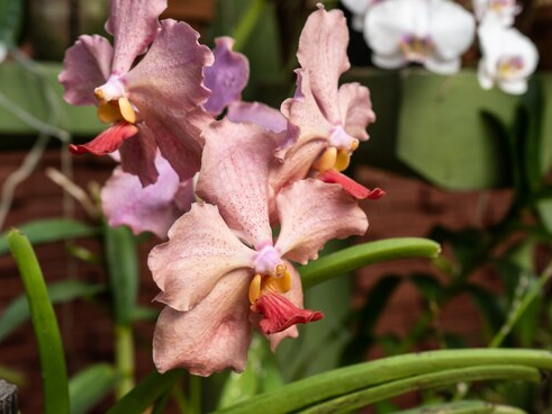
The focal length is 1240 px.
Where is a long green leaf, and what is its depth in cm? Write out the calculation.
Pixel: (365, 258)
Endpoints: (299, 273), (437, 243)
Apparent size = sqrt((437 - 299)^2 + (273 - 243)^2) = 141 px
Real size ≈ 5.1 cm
Depth = focal length * real size / apparent size = 1240 * 5.1 / 141 = 44.9 cm
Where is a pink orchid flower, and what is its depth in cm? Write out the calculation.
Pixel: (241, 254)
Endpoints: (189, 369), (277, 137)
Apparent size = sqrt((277 - 189)^2 + (369 - 137)^2) = 248 px
Real size ≈ 8.2 cm
Depth = focal length * real size / apparent size = 1240 * 8.2 / 248 = 41.0 cm
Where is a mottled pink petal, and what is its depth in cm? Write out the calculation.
Pixel: (238, 177)
Endpoints: (227, 119), (255, 248)
Apparent size = sqrt((255 - 227)^2 + (248 - 119)^2) = 132 px
Real size ≈ 4.3 cm
Depth = focal length * real size / apparent size = 1240 * 4.3 / 132 = 40.4 cm
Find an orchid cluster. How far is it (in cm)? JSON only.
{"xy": [218, 169], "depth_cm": 40.6}
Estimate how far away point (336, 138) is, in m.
0.443
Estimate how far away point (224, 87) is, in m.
0.477
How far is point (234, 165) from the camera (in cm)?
40.7
